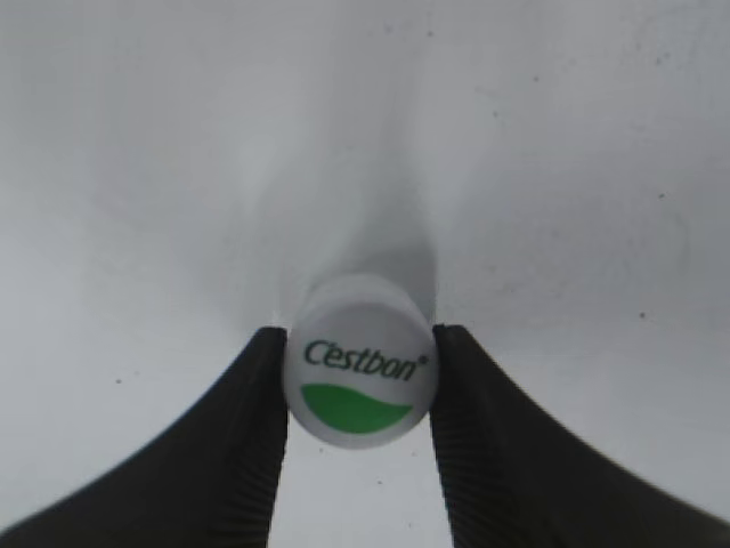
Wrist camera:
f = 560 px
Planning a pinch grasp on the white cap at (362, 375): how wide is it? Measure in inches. 1.1
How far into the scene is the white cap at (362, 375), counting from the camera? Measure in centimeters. 10.4
